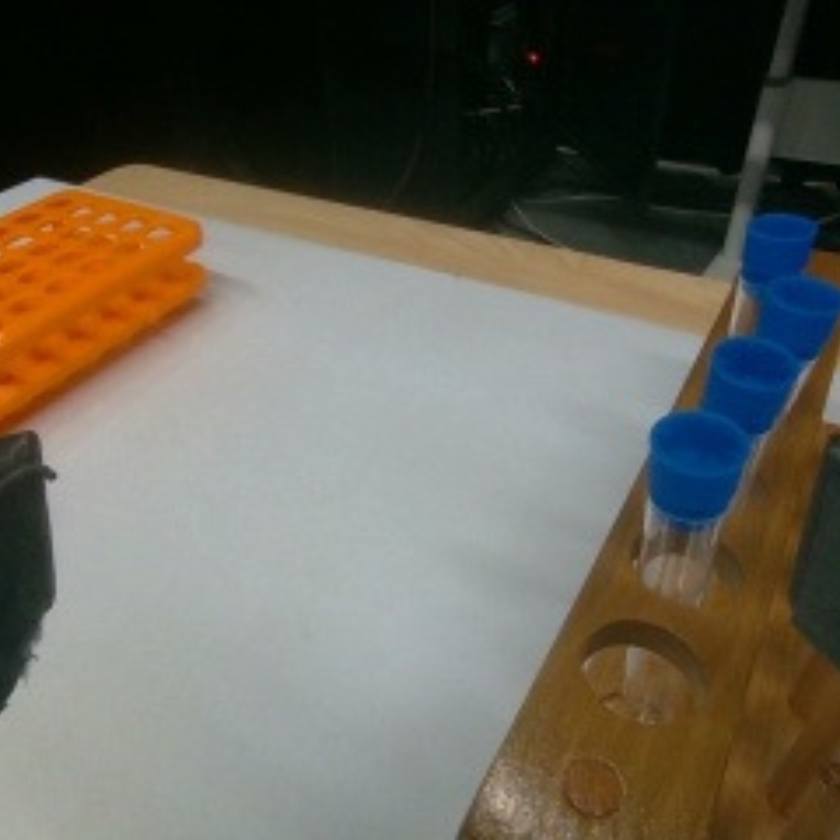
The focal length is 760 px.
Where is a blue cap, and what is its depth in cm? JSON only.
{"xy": [701, 446], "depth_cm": 13.6}
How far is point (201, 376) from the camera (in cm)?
38.7
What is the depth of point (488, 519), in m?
0.295
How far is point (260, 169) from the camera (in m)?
1.656
